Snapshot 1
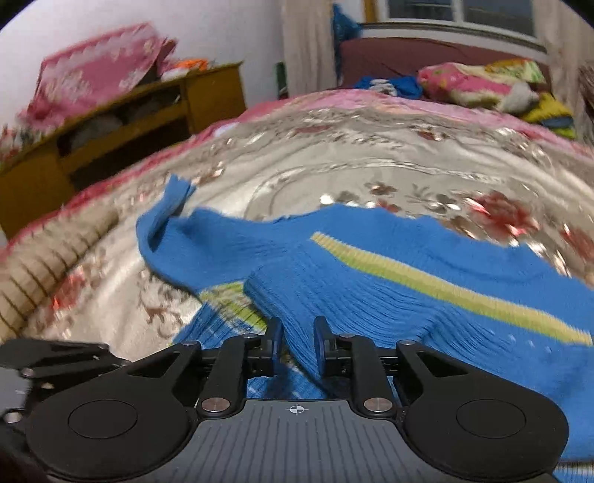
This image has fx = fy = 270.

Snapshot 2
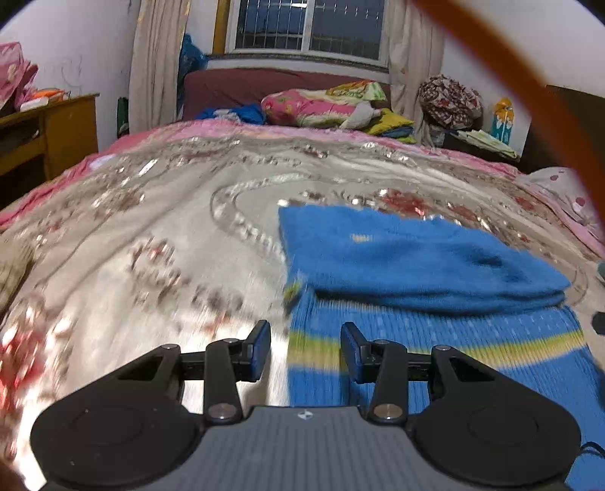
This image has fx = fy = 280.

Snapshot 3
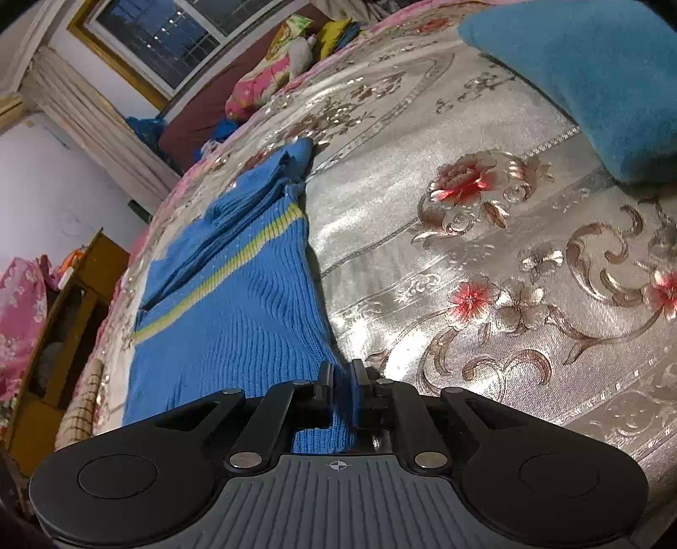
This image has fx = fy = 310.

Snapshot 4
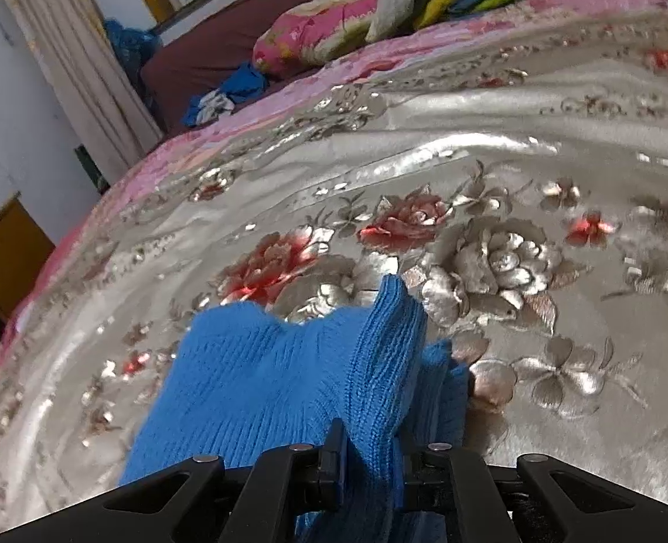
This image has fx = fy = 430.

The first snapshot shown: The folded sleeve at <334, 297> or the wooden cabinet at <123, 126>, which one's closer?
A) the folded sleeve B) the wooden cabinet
A
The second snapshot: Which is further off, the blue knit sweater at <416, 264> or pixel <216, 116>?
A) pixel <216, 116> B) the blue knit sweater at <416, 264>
A
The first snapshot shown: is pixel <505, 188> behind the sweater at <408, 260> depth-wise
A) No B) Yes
B
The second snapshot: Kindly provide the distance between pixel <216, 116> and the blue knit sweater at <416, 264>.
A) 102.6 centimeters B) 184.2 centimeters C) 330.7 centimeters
B
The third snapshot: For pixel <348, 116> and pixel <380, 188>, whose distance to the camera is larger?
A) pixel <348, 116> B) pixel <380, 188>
A
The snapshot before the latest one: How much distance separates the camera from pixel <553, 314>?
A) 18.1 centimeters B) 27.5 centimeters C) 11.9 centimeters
C
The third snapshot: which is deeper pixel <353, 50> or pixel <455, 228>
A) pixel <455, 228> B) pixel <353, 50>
B
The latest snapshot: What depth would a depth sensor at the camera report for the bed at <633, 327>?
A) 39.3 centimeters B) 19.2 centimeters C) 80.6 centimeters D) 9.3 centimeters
B
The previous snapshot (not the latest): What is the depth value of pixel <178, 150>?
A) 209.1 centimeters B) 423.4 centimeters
A
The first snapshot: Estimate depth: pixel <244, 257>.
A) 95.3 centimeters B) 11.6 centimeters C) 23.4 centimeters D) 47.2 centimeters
C
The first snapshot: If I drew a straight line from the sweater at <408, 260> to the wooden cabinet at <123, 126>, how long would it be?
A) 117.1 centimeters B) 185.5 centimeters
A
